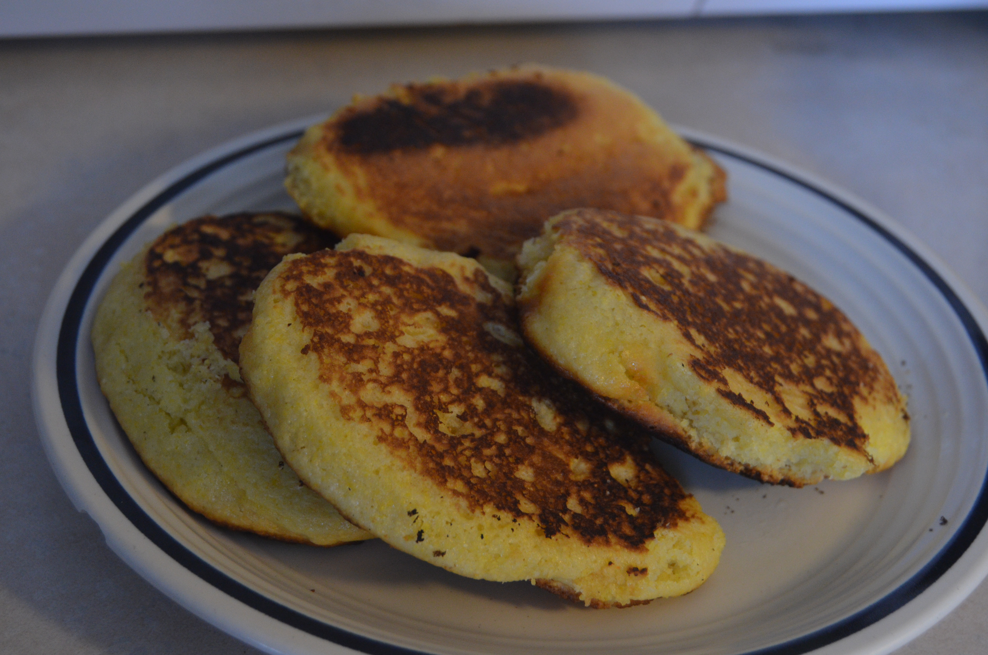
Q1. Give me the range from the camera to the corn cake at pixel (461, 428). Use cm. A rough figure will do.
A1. 21

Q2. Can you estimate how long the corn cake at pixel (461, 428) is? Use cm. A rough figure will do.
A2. 11

